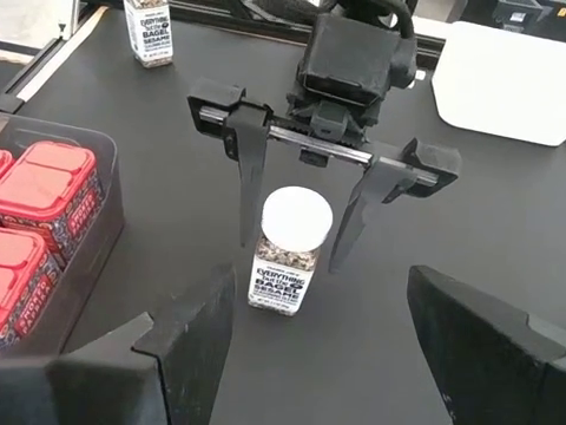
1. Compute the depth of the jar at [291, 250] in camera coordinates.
~9 inches
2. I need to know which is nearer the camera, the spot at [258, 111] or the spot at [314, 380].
The spot at [258, 111]
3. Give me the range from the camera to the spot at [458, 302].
~3 inches
